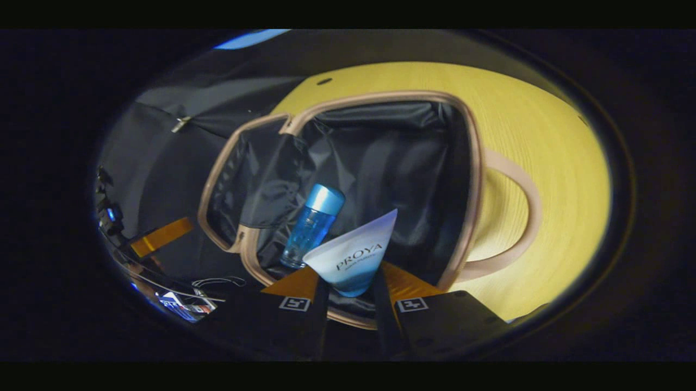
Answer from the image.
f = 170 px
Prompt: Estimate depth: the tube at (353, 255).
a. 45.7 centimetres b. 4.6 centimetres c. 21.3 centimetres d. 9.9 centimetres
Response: d. 9.9 centimetres

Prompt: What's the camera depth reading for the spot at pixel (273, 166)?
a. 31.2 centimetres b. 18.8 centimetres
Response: b. 18.8 centimetres

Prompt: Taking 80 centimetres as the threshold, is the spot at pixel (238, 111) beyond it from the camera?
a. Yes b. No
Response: b. No

